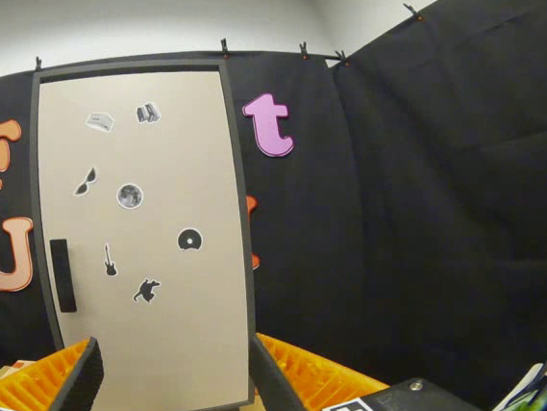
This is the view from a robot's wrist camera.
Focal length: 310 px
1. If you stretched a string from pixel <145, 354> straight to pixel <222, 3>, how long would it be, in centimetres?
I'd say 194 centimeters.
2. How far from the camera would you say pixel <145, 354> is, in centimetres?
About 47 centimeters from the camera.
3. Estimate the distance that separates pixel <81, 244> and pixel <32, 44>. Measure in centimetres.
Somewhere around 137 centimeters.
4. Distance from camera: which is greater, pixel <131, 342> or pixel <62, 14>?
Pixel <62, 14>, I'd say.
